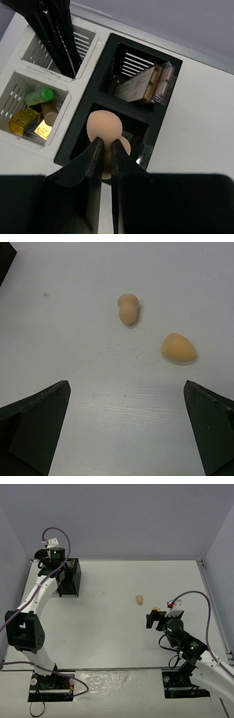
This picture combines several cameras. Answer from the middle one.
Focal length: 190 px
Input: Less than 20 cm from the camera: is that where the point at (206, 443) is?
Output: yes
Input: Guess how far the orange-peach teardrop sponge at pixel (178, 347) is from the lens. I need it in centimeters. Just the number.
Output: 27.7
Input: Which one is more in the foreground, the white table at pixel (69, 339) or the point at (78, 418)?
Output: point at (78, 418)
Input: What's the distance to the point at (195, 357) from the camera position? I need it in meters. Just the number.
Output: 0.286
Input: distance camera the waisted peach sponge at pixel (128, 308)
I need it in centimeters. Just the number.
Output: 33.4
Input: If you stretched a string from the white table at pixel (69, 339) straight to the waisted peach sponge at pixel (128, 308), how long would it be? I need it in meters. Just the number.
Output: 0.130
